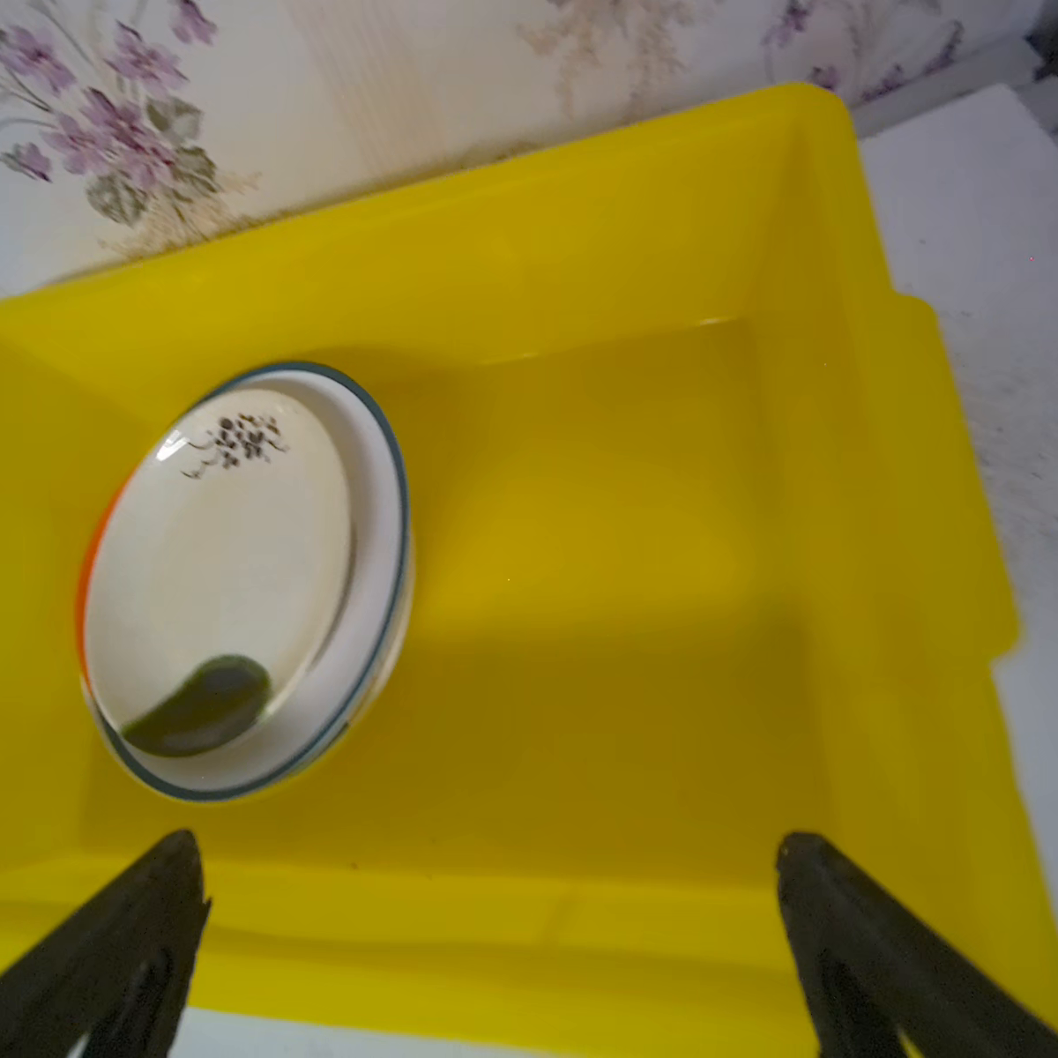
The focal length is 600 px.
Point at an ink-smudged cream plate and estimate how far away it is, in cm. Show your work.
Pixel: (248, 575)
Edge pixels: (228, 383), (261, 788)
Span in the image = √((261 − 228)² + (788 − 383)²) = 406 px
Physical span ≈ 16.9 cm
Depth = focal length × physical span / span in the image = 600 × 16.9 / 406 = 25.0 cm
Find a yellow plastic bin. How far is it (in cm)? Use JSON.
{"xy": [712, 626], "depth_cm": 23.3}
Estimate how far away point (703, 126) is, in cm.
19.0
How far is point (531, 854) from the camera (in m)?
0.23
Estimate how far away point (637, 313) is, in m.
0.26
